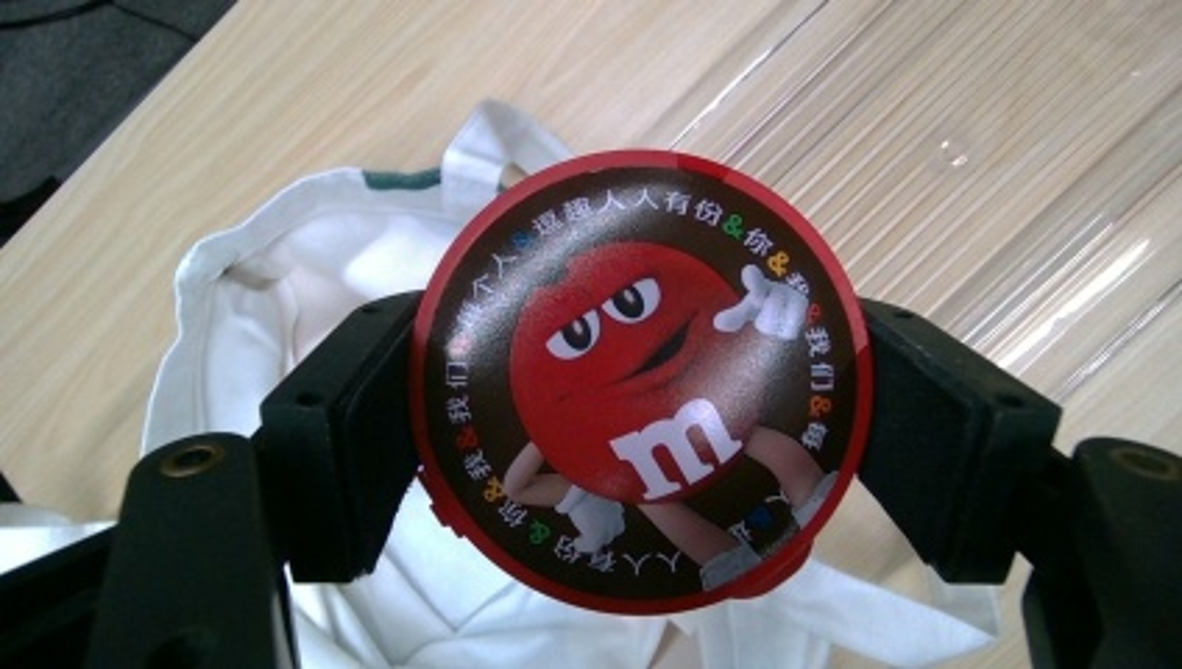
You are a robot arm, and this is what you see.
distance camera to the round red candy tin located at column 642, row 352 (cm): 7.3
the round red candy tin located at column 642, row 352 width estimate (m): 0.058
